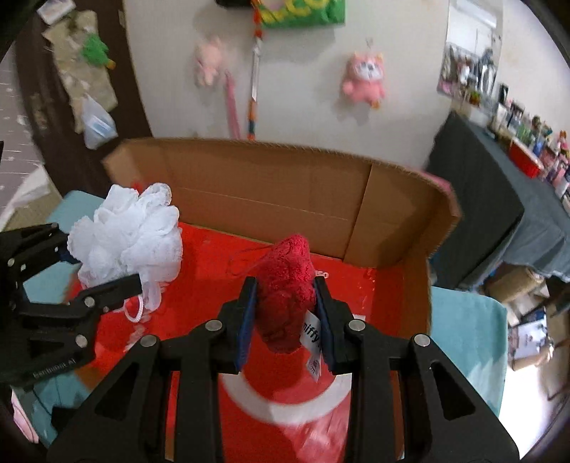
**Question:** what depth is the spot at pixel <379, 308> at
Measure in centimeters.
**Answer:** 20.7 centimeters.

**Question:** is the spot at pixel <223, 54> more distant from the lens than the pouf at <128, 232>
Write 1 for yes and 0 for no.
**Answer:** 1

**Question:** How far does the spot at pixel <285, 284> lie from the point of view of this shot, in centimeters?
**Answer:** 10.2 centimeters.

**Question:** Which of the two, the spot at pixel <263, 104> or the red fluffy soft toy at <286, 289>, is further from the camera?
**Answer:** The spot at pixel <263, 104>.

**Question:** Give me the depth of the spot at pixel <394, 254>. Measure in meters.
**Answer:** 0.217 meters.

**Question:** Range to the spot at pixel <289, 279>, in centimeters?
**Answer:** 10.4 centimeters.

